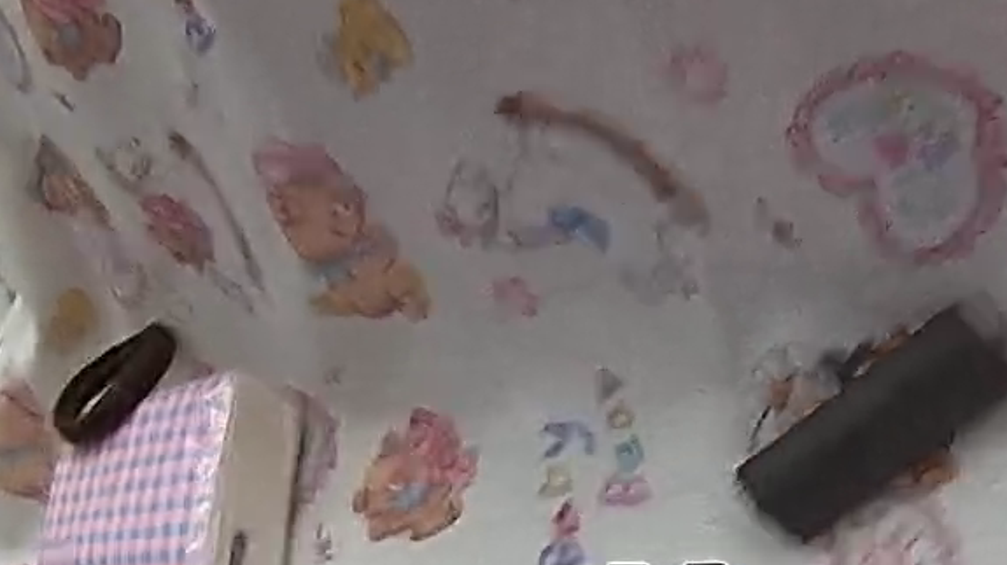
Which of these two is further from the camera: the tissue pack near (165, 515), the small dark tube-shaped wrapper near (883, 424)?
tissue pack
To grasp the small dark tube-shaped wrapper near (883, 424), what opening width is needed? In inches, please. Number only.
0.7
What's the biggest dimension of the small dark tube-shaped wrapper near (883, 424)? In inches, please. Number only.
1.9
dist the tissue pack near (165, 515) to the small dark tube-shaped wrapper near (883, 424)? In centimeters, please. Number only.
15.8
